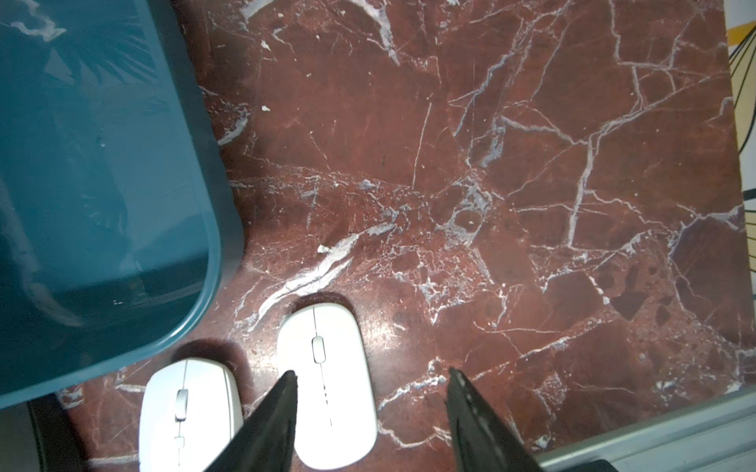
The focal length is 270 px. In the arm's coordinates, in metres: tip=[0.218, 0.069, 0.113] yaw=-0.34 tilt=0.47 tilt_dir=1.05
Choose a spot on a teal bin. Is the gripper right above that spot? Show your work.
Teal bin: pixel (122, 238)
Going straight down, the gripper lands at: (361, 305)
Error right in the picture ≈ -0.163 m
Error up in the picture ≈ 0.046 m
Picture right, in the arm's axes = (cos(yaw), sin(yaw)) = (cos(-0.34), sin(-0.34)) = (0.943, -0.333)
Picture up, in the arm's axes = (-sin(yaw), cos(yaw)) = (0.333, 0.943)
Move = error right × picture right + error up × picture up = -0.163 × (0.943, -0.333) + 0.046 × (0.333, 0.943) = (-0.138, 0.098) m
New position = tip + move = (0.218, 0.069) + (-0.138, 0.098) = (0.080, 0.167) m
Distance to move = √((-0.138)² + 0.098²) = 0.169 m
Lined up (within 0.02 m)? 0.169 ≥ 0.02, so no
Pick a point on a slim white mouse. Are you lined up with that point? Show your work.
Slim white mouse: pixel (190, 418)
Going straight down, the gripper lands at: (361, 305)
Error right in the picture ≈ -0.109 m
Error up in the picture ≈ -0.060 m
Picture right, in the arm's axes = (cos(yaw), sin(yaw)) = (cos(-0.34), sin(-0.34)) = (0.943, -0.333)
Picture up, in the arm's axes = (-sin(yaw), cos(yaw)) = (0.333, 0.943)
Move = error right × picture right + error up × picture up = -0.109 × (0.943, -0.333) + (-0.060) × (0.333, 0.943) = (-0.123, -0.020) m
New position = tip + move = (0.218, 0.069) + (-0.123, -0.020) = (0.095, 0.049) m
Distance to move = √((-0.123)² + (-0.020)²) = 0.125 m
Lined up (within 0.02 m)? 0.125 ≥ 0.02, so no
